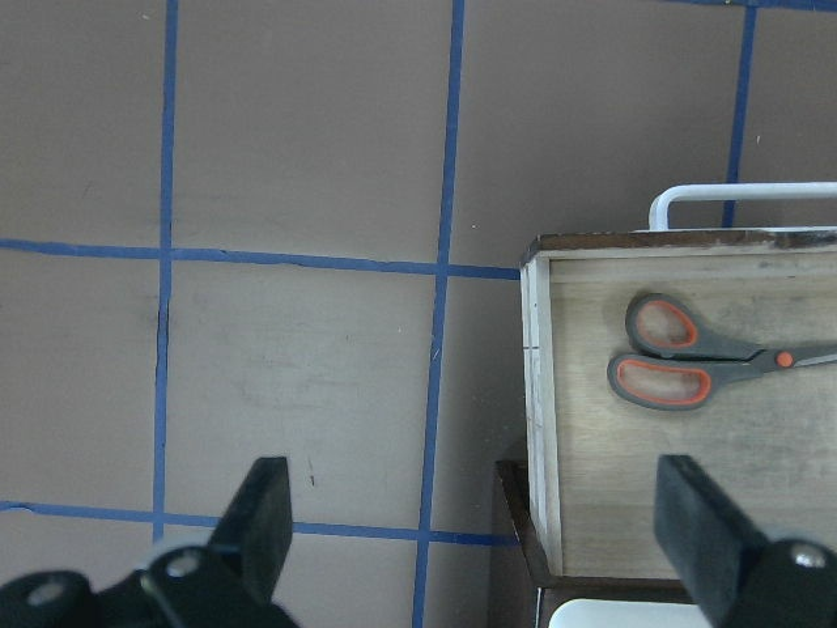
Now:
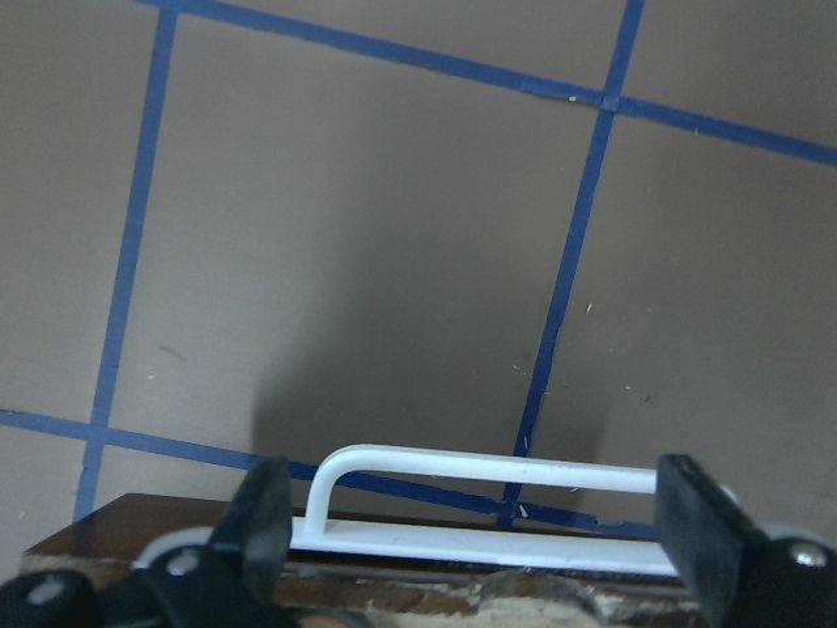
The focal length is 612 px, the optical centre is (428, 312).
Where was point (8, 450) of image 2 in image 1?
[384, 289]
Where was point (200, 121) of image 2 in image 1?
[487, 54]
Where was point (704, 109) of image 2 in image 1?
out of view
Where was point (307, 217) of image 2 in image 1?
[562, 107]
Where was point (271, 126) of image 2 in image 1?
[532, 51]
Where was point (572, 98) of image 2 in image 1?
[727, 1]
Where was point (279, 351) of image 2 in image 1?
[553, 199]
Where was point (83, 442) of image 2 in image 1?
[431, 277]
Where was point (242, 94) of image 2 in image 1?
[512, 33]
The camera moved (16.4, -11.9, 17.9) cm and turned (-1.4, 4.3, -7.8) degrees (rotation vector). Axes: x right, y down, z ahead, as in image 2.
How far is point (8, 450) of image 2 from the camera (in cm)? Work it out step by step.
Match in image 1: (384, 289)
Lens distortion: small
Without the rotation = (384, 289) rotated by (1.4, -4.3, 7.8) degrees = (342, 265)
Parallax in x = 342 − 8 = 334 px
Pixels from centre = 342 − 428 = -86 px
Depth = (focal length × move right − pixels from centre × move ahead) / parallax = (612 × 16.4 − (-86) × 17.9) / 334 = (10036.8 − (-1539.4)) / 334 = 11576.2 / 334 = 34.7 cm
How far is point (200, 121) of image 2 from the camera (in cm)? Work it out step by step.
Match in image 1: (487, 54)
Lens distortion: small
Without the rotation = (487, 54) rotated by (1.4, -4.3, 7.8) degrees = (477, 45)
Parallax in x = 477 − 200 = 277 px
Pixels from centre = 477 − 428 = 49 px
Depth = (focal length × move right − pixels from centre × move ahead) / parallax = (612 × 16.4 − 49 × 17.9) / 277 = (10036.8 − 877.1) / 277 = 9159.7 / 277 = 33.1 cm
